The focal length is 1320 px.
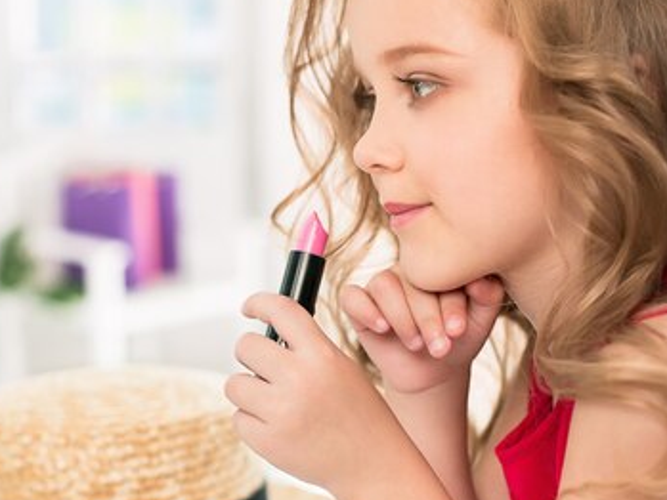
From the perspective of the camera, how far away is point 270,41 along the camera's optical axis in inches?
118

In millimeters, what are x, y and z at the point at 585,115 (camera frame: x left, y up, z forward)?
(-130, 70, 698)

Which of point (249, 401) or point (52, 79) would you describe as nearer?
point (249, 401)

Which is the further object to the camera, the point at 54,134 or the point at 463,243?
the point at 54,134

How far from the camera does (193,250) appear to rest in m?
3.13

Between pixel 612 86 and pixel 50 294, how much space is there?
2347mm

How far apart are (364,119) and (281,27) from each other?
1.99 m

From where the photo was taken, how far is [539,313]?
814 mm

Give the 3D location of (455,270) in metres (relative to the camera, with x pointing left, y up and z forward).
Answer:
(-0.07, -0.01, 0.77)

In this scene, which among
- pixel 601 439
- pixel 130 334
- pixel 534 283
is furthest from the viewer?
pixel 130 334

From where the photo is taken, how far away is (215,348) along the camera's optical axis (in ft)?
10.6

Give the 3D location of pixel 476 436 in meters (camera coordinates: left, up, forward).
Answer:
(-0.10, -0.14, 0.97)

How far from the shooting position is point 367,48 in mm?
749

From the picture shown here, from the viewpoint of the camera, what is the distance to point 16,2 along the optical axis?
3.07 metres

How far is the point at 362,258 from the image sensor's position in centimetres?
96

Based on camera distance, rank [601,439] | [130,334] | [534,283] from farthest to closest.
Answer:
[130,334], [534,283], [601,439]

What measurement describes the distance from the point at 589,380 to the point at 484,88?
0.17 meters

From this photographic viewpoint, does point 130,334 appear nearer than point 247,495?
No

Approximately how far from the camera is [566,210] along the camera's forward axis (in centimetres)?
75

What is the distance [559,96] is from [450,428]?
0.27m

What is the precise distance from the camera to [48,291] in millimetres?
2927

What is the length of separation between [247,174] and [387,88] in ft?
8.59

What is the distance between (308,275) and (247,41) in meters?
2.58
